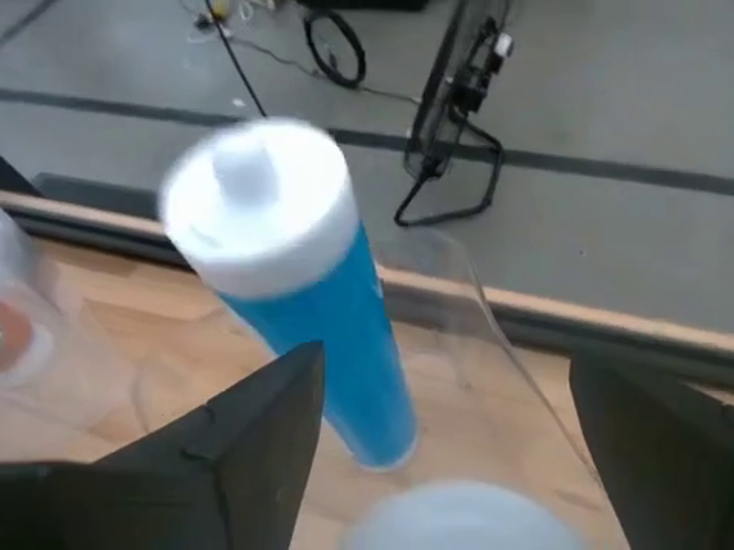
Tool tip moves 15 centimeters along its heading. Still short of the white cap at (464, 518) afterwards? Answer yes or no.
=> no
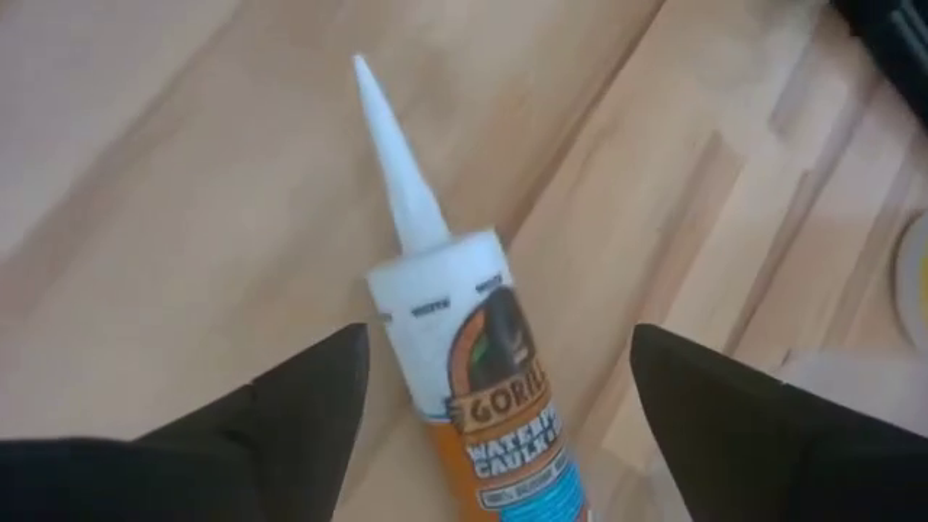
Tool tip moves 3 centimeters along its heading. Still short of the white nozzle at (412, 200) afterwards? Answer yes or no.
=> yes
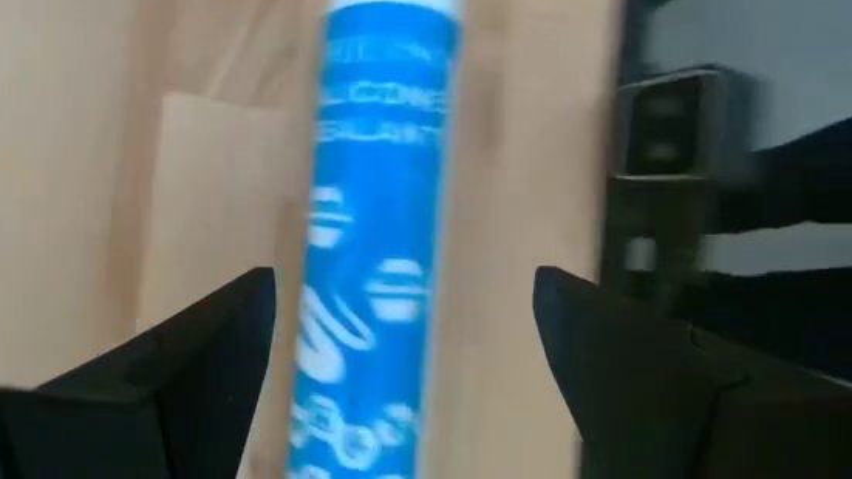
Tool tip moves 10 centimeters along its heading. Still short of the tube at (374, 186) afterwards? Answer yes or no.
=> no
